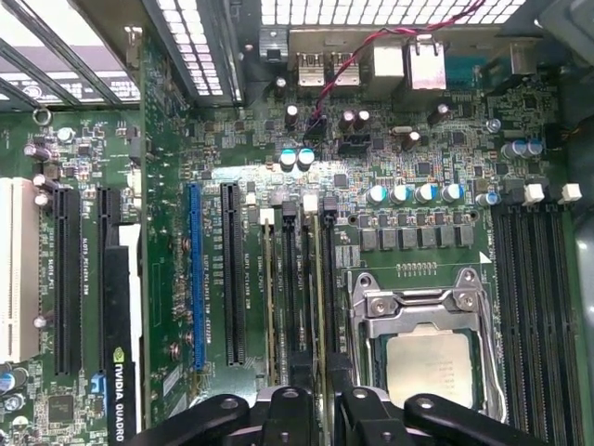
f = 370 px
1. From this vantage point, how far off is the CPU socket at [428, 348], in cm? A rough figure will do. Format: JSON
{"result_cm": 18}
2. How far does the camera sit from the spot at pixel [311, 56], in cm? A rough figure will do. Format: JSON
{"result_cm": 18}
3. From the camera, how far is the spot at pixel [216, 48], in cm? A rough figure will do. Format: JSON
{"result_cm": 14}
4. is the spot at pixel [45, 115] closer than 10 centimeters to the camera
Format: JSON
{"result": false}
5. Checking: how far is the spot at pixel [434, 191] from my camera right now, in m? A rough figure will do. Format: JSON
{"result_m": 0.19}
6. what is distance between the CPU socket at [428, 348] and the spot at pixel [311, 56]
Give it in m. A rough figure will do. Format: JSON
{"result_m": 0.16}
